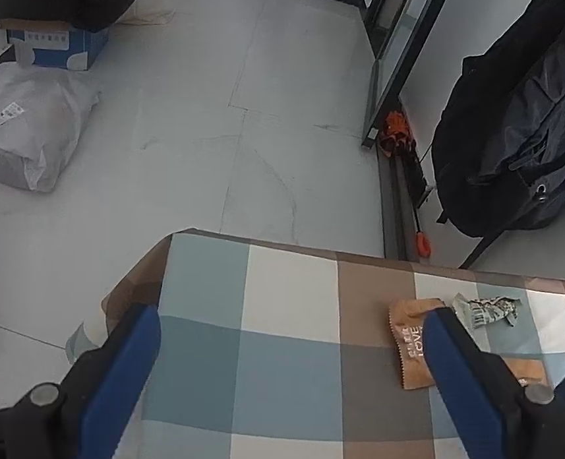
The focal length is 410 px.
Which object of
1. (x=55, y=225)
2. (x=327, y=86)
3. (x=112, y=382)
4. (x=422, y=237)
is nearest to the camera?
(x=112, y=382)

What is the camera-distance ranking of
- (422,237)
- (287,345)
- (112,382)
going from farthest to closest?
(422,237) > (287,345) > (112,382)

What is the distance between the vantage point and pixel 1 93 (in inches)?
29.06

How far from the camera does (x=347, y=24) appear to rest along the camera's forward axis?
188.3cm

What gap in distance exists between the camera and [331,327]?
256mm

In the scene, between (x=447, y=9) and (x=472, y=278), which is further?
(x=447, y=9)

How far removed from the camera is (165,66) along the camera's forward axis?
3.887 ft

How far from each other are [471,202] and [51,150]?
784 millimetres

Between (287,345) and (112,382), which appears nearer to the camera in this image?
(112,382)

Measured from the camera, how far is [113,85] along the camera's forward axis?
41.65 inches

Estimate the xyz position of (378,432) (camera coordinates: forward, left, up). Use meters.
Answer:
(0.217, -0.056, -0.122)

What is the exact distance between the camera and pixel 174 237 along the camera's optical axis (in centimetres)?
26.9

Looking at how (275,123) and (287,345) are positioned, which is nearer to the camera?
(287,345)

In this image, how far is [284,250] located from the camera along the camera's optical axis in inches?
11.23

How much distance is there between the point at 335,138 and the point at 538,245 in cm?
71.2

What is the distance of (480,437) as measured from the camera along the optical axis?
7.1cm

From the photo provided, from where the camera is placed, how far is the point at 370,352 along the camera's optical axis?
0.825 feet

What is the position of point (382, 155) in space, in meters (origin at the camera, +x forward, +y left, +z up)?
(1.126, -0.287, 0.209)

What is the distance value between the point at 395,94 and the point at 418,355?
90.0cm

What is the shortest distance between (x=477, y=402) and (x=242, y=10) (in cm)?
189.2

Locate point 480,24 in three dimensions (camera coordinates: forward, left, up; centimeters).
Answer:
(81.1, -48.4, 49.5)

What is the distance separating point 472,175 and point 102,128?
84.7cm

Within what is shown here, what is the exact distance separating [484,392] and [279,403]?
16.2cm
